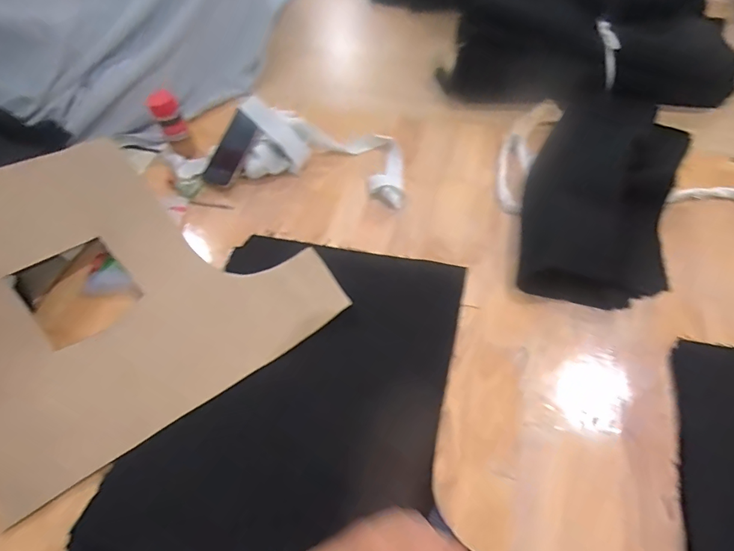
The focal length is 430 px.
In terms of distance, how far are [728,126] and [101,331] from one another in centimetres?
101.8

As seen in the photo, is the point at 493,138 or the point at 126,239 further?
the point at 493,138

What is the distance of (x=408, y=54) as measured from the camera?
0.876 m

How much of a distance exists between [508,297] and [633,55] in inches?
19.37

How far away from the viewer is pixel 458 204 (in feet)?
2.120

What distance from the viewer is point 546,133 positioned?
0.720m

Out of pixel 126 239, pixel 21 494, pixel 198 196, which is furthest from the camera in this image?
pixel 198 196

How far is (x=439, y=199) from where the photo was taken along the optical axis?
654mm

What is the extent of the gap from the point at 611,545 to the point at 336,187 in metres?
0.556

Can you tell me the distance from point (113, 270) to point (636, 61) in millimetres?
874

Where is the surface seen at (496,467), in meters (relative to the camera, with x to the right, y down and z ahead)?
(0.134, 0.199, 0.448)

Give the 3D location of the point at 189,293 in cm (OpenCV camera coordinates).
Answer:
(-24.1, 2.4, 58.5)

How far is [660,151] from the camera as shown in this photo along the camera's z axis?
0.634 meters

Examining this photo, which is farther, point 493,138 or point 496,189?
point 493,138

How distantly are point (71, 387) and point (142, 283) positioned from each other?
15.1cm

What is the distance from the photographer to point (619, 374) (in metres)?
0.485

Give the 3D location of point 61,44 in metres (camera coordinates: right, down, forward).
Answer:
(-0.504, -0.381, 0.713)

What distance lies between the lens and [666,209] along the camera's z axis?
1.988 feet

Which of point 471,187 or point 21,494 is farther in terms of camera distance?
point 471,187

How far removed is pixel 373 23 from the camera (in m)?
0.937

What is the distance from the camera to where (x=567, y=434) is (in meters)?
0.456

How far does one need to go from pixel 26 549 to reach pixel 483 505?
1.506ft

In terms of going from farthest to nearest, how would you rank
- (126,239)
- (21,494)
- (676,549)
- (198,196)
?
(198,196)
(126,239)
(21,494)
(676,549)
